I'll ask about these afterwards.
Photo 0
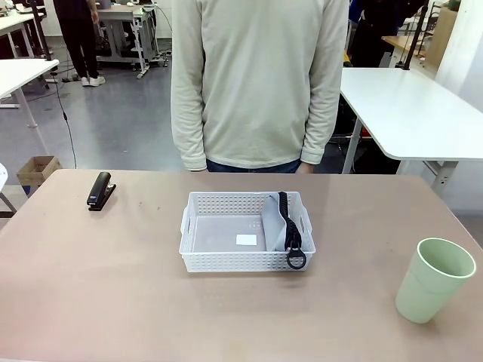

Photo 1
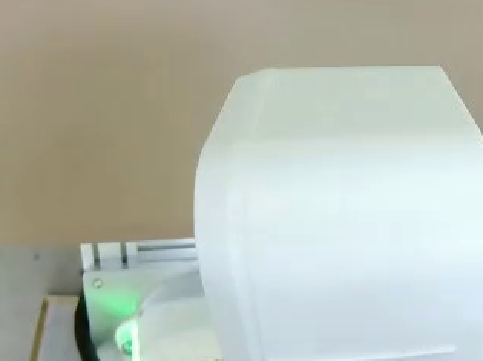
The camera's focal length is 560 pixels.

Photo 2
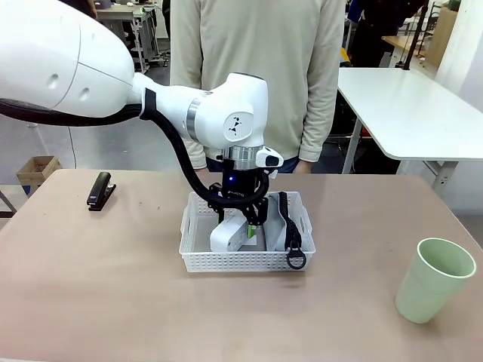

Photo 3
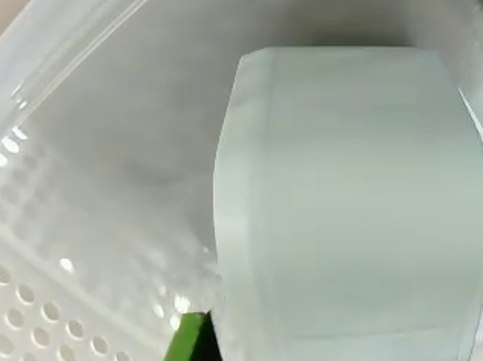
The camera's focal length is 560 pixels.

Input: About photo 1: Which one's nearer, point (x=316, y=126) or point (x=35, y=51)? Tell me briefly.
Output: The nearer to the camera, of point (x=316, y=126) and point (x=35, y=51), is point (x=316, y=126).
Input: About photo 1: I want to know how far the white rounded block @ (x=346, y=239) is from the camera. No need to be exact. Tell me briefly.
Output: The distance from the camera to the white rounded block @ (x=346, y=239) is 0.08 m.
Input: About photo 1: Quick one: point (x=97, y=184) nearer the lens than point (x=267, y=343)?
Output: no
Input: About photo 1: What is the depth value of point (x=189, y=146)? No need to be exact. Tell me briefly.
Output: Relative to the camera, point (x=189, y=146) sits at a depth of 0.41 m.
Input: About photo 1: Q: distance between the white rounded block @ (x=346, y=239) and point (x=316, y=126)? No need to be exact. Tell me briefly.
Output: The estimated distance from point (x=316, y=126) to the white rounded block @ (x=346, y=239) is 0.02 m.
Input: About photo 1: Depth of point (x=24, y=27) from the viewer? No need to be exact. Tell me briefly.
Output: From where the picture was taken, point (x=24, y=27) is about 0.36 m away.
